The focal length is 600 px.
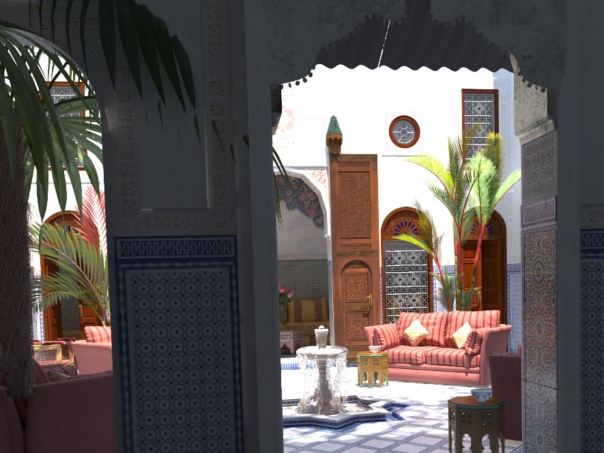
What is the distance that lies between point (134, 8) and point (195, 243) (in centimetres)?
90

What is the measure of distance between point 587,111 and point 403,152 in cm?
475

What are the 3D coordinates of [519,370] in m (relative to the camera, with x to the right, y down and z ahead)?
(1.27, 0.83, 3.39)

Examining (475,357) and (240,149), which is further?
(475,357)

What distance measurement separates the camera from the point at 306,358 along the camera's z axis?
4479mm

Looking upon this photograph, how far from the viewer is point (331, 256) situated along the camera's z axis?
715cm

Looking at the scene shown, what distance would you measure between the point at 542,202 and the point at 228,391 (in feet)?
4.80

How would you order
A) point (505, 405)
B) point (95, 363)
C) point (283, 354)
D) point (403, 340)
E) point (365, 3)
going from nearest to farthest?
point (365, 3), point (505, 405), point (95, 363), point (403, 340), point (283, 354)

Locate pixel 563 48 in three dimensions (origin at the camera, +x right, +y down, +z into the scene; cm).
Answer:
(98, -66, 236)

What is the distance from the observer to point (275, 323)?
2.11 m

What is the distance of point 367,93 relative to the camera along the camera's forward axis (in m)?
7.41

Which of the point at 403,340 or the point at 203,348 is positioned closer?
the point at 203,348

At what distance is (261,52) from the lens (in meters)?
2.21

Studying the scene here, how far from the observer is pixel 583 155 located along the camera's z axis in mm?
2635

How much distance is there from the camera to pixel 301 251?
9437 millimetres

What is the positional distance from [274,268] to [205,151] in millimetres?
600

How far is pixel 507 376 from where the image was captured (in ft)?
11.3

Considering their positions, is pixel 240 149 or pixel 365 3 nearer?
pixel 365 3

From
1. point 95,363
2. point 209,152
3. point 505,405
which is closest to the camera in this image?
point 209,152

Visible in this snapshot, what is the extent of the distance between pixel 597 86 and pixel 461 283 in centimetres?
401

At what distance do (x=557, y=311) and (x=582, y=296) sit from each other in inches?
15.6

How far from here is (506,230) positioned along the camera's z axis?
7459 mm

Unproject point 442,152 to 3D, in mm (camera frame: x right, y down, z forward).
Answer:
(1705, -880, 7456)
